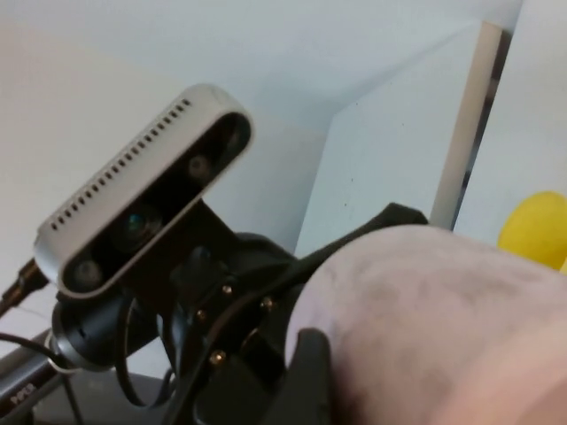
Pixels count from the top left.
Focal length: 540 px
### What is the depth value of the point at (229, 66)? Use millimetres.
Looks like 1146 millimetres.

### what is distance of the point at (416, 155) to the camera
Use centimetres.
I'd say 79.7 centimetres.

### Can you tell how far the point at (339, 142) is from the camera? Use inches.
Close to 45.0 inches.

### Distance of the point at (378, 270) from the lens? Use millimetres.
Depth: 114 millimetres.

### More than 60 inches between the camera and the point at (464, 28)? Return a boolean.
false

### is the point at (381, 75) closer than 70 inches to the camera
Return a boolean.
true

